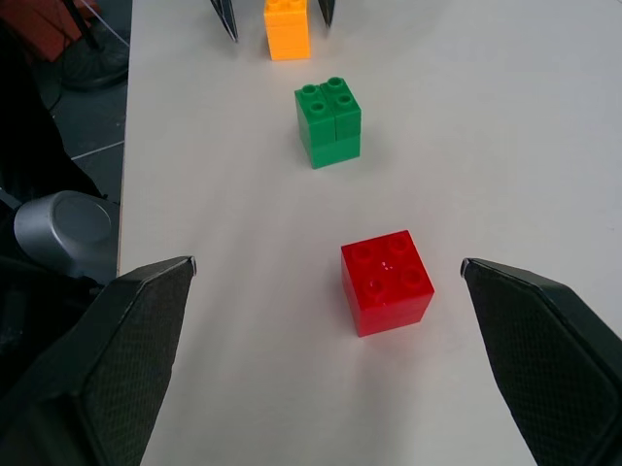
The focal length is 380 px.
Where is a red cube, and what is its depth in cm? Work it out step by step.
Pixel: (387, 285)
Edges: (376, 238), (398, 326)
Size in pixels = sqrt((398 - 376)^2 + (326 - 238)^2) = 91 px
Physical size ≈ 4.0 cm
Depth = focal length * physical size / size in pixels = 380 * 4.0 / 91 = 16.7 cm
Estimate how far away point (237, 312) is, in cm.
18.5
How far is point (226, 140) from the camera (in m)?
0.26
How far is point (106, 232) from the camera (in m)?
0.40
